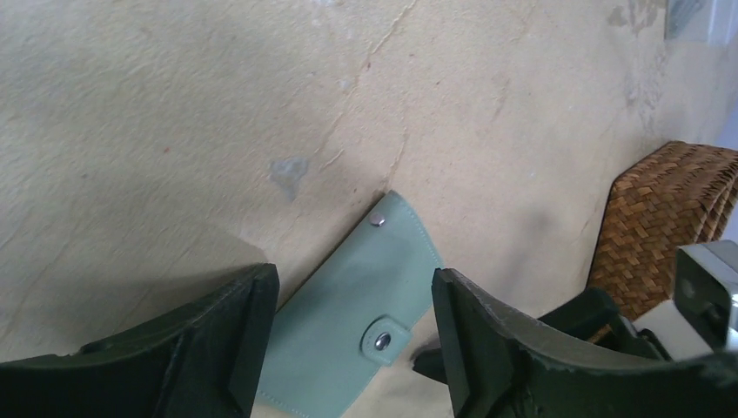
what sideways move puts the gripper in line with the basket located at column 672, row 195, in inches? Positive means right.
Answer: +11
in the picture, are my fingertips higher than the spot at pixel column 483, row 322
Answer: yes
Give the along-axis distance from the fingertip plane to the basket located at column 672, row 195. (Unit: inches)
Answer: 6
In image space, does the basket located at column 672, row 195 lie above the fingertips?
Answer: yes
